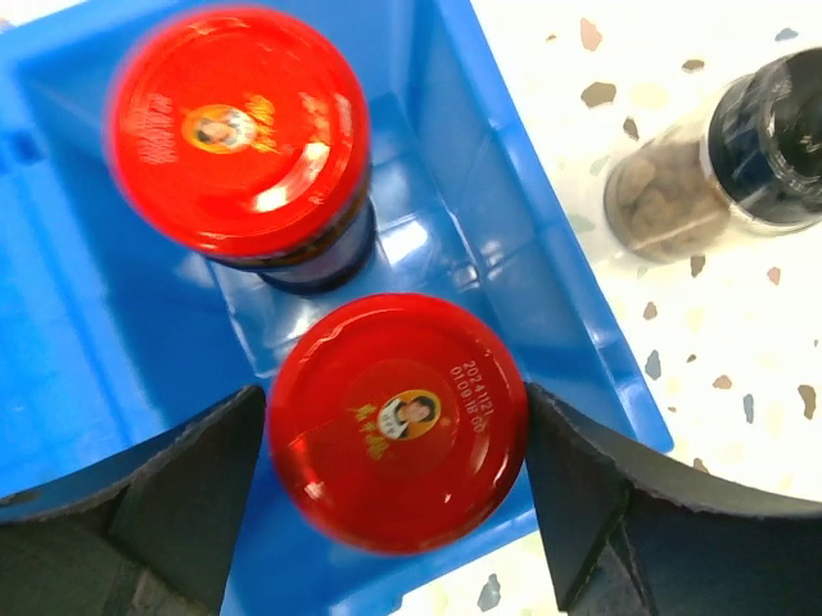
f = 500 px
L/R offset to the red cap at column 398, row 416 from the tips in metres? 0.003m right
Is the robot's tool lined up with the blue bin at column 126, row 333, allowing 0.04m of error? no
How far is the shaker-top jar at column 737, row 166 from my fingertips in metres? 0.146m
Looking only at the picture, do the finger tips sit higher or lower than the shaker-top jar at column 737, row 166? lower
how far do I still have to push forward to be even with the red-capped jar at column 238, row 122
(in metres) 0.038m
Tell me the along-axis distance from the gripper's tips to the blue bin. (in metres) 0.015m
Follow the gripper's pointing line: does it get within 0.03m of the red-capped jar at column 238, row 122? no
